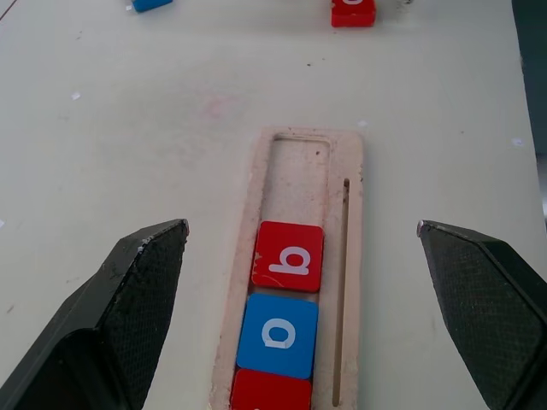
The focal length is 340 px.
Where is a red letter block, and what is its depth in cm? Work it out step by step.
Location: (289, 248)
Edge pixels: (255, 252), (321, 260)
Apparent size = √((321 - 255)² + (260 - 252)²) = 66 px
Physical size ≈ 3.1 cm
Depth = focal length · physical size / apparent size = 340 · 3.1 / 66 = 16.0 cm
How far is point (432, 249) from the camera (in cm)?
9.5
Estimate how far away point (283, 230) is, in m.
0.161
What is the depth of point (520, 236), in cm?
16.3
